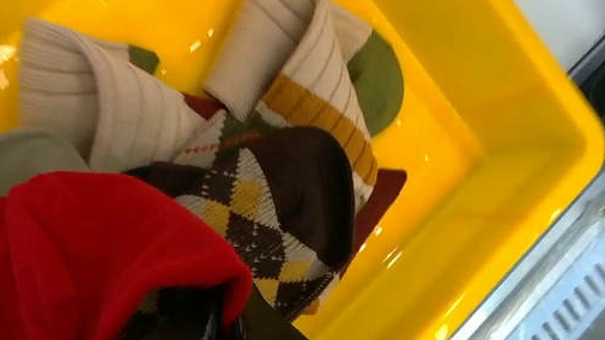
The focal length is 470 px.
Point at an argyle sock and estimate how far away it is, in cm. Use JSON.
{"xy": [85, 91], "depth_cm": 17.9}
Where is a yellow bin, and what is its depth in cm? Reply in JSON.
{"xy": [495, 139], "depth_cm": 26.4}
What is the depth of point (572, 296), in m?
0.29
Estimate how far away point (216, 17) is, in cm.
24.0
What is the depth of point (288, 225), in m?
0.19
